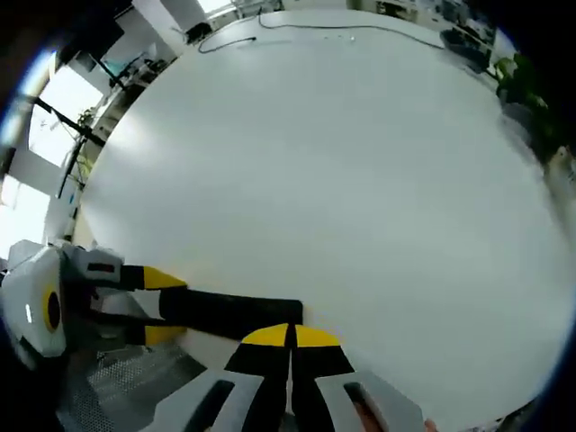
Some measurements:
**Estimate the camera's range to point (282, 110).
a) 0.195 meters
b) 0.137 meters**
a)

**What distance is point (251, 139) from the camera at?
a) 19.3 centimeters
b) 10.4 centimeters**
a)

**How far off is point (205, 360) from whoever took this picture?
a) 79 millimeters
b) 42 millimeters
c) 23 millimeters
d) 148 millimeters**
d)

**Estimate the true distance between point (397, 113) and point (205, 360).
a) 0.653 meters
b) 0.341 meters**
b)

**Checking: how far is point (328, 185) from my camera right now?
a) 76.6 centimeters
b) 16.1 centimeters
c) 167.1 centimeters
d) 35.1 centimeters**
b)

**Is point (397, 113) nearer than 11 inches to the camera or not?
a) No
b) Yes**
b)

